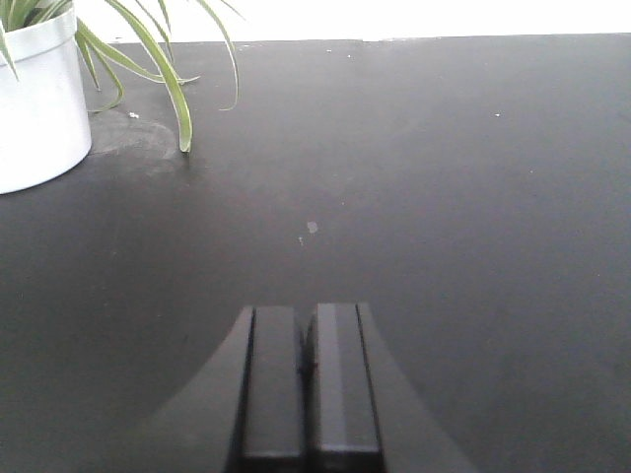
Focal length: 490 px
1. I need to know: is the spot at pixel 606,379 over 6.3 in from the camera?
Yes.
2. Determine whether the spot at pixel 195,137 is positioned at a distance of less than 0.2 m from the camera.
No.
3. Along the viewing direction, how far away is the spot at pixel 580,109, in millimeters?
512 mm.
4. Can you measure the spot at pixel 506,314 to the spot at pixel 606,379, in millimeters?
58 mm.
